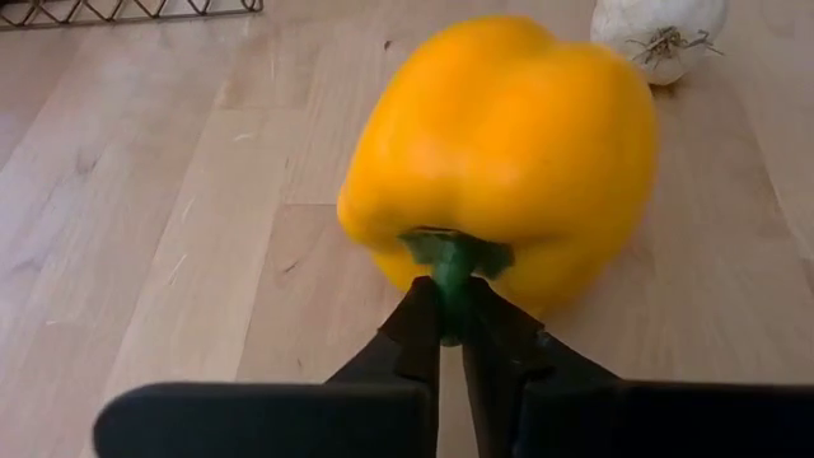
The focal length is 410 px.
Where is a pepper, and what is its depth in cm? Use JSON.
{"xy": [510, 152], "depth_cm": 8.1}
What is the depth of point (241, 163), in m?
0.180
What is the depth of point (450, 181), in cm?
8.3
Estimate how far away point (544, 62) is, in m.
0.089
